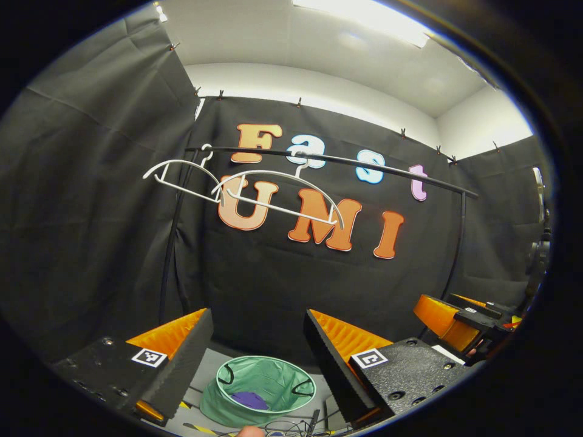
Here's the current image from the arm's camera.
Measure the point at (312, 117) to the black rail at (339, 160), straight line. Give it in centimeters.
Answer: roughly 81.1 cm
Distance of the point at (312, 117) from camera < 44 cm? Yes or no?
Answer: no
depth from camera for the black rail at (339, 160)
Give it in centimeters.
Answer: roughly 48.0 cm
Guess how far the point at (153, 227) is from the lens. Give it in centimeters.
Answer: roughly 81.1 cm
